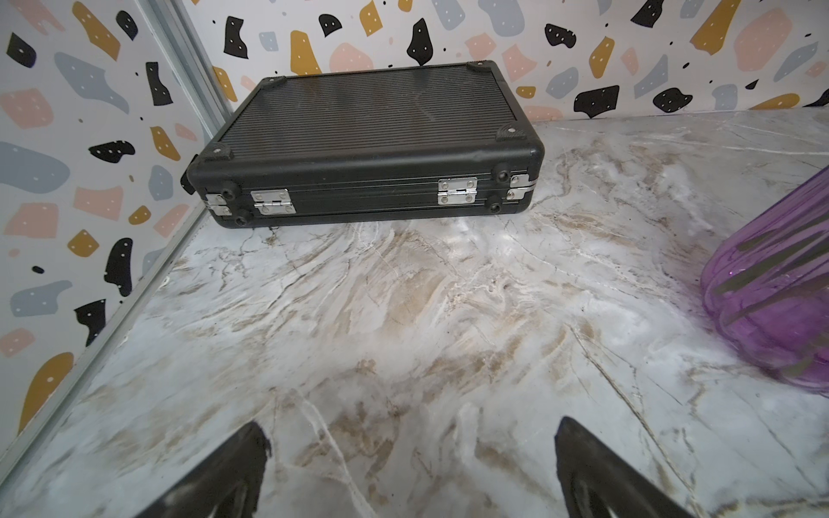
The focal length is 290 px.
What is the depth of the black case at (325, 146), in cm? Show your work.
Actual size ≈ 30.3 cm
Edges: (200, 153), (537, 135)
Size in the image = √((537 - 200)² + (153 - 135)²) = 337 px
Distance = focal length × actual size / size in the image = 290 × 30.3 / 337 = 26.1 cm
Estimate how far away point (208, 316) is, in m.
0.23
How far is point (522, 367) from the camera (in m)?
0.18
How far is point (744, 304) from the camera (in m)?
0.16
